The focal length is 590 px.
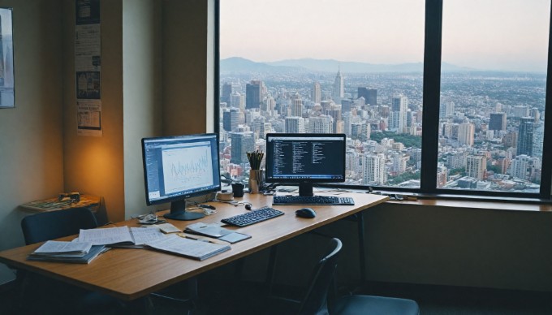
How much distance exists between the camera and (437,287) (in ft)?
14.4

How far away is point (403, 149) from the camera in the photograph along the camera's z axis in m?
4.54

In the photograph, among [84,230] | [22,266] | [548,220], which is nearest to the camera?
[22,266]

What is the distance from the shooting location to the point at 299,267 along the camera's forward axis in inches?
182

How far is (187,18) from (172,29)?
0.16 m

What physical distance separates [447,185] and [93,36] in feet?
9.45

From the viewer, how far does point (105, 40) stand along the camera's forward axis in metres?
4.35

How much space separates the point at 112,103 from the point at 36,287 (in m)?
1.78

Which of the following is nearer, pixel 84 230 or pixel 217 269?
pixel 84 230

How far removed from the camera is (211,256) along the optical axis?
9.21 feet

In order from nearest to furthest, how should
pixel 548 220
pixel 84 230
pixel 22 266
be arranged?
1. pixel 22 266
2. pixel 84 230
3. pixel 548 220

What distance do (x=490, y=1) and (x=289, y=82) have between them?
1.60 metres

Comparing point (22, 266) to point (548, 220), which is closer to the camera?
point (22, 266)

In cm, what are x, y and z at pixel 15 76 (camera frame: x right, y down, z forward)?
(-186, -58, 424)

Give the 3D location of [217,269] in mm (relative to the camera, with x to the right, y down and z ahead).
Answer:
(-461, 893, 4711)

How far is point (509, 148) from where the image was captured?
4.34 m

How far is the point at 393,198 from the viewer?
4.42 m

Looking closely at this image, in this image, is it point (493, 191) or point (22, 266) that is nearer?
point (22, 266)

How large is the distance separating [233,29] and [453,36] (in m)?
1.71

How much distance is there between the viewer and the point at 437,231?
4328mm

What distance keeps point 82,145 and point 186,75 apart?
96cm

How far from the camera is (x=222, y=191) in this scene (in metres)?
4.41

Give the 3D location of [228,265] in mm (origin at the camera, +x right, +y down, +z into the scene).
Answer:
(-376, 858, 4695)
